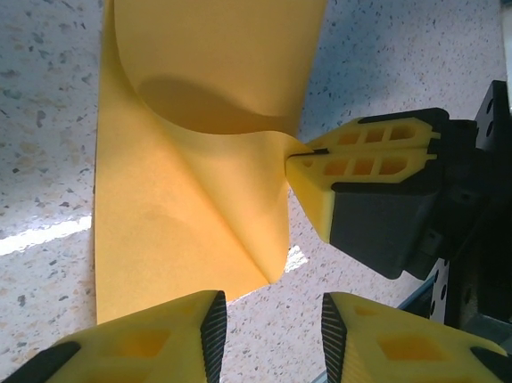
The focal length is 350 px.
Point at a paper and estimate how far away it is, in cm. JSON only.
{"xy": [209, 45], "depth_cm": 13.1}
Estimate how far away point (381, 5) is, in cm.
19.3
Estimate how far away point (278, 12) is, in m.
0.147
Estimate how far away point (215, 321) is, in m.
0.080
